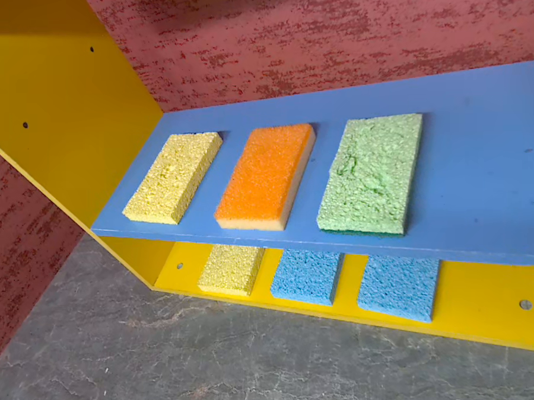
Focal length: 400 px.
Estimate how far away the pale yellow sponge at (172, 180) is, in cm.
46.9
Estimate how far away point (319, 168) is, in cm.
39.4
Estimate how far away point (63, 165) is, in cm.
46.1
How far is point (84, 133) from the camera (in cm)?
48.4
